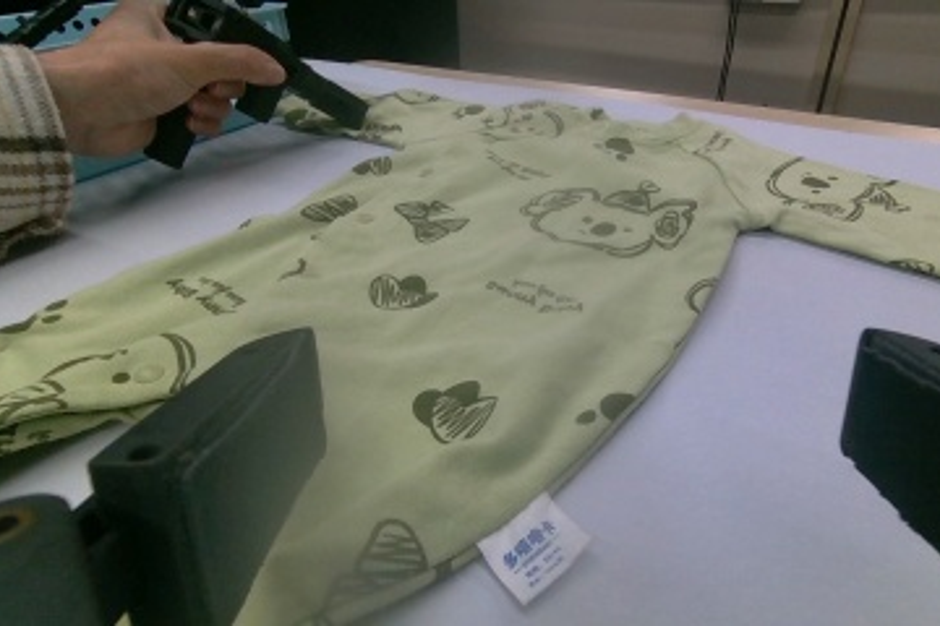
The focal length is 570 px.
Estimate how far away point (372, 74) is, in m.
0.591
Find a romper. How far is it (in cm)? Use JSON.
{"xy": [526, 262], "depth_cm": 27.2}
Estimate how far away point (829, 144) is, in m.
0.380
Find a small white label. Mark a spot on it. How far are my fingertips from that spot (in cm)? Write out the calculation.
Where the fingertips would meet: pixel (573, 343), depth: about 11.2 cm
Small white label: pixel (531, 549), depth: about 15.3 cm
Ahead = object depth - fingertip depth = 15.3 - 11.2 = 4.1 cm
Right of the fingertips: about -0.8 cm
Down from the fingertips: about 5.8 cm
Straight-line distance = sqrt(ahead^2 + right^2 + down^2) = sqrt(4.1^2 + (-0.8)^2 + 5.8^2) = 7.1 cm
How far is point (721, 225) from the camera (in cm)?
28.0
